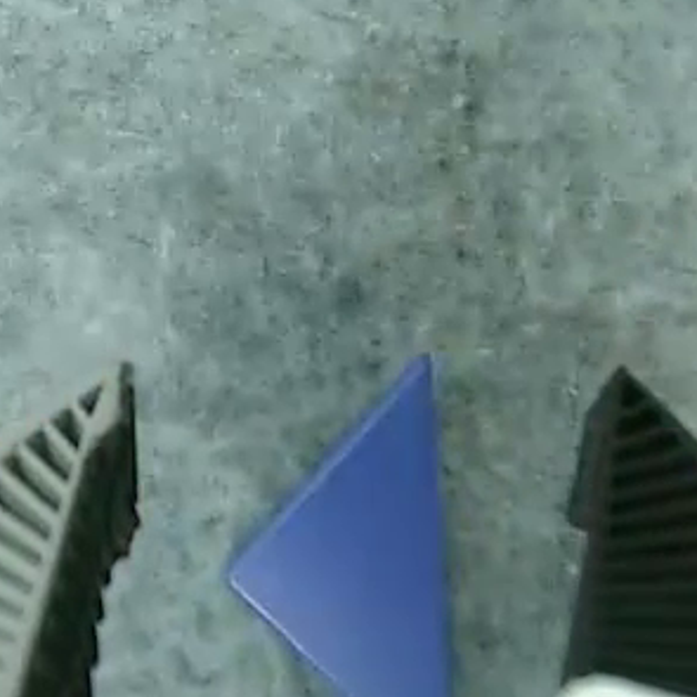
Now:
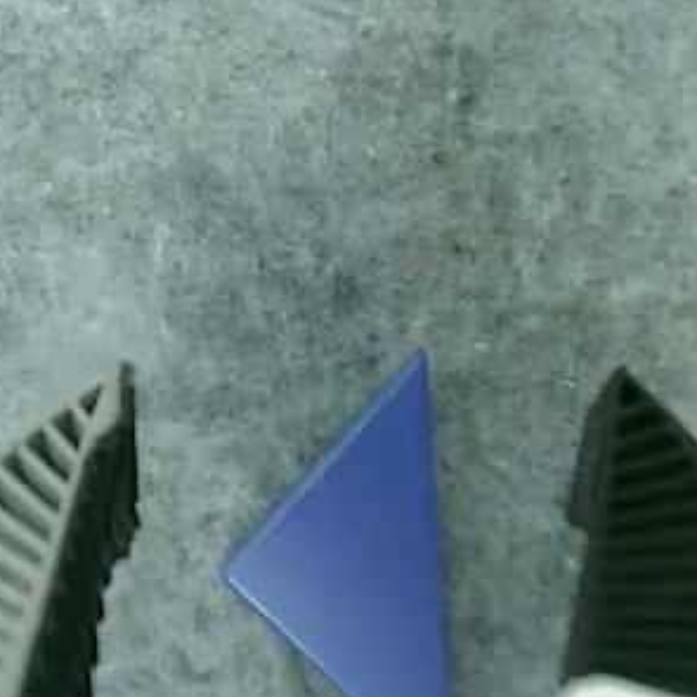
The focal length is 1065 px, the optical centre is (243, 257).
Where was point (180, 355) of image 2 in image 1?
[185, 358]
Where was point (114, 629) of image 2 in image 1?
[114, 630]
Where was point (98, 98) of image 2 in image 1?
[104, 99]
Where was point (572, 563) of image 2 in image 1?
[574, 568]
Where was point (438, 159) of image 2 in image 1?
[443, 164]
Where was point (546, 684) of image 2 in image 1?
[548, 689]
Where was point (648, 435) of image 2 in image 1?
on the gripper
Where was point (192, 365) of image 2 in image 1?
[196, 368]
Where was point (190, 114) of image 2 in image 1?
[196, 117]
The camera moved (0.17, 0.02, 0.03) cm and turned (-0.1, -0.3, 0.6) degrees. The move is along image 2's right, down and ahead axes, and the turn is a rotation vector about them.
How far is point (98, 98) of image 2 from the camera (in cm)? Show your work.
Same point in image 1: (104, 99)
Lens distortion: small
Without the rotation = (104, 99) rotated by (0.1, 0.3, -0.6) degrees = (108, 99)
Shift in x = 108 − 98 = 10 px
Pixels from centre = 108 − 243 = -135 px
Depth = (focal length × move right − pixels from centre × move ahead) / shift = (1065 × 0.17 − (-135) × 0.03) / 10 = (181.05 − (-4.05)) / 10 = 185.1 / 10 = 18.5 cm
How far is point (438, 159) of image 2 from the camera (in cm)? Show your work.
Same point in image 1: (443, 164)
Lens distortion: small
Without the rotation = (443, 164) rotated by (0.1, 0.3, -0.6) degrees = (448, 160)
Shift in x = 448 − 438 = 10 px
Pixels from centre = 448 − 243 = 205 px
Depth = (focal length × move right − pixels from centre × move ahead) / shift = (1065 × 0.17 − 205 × 0.03) / 10 = (181.05 − 6.15) / 10 = 174.9 / 10 = 17.5 cm
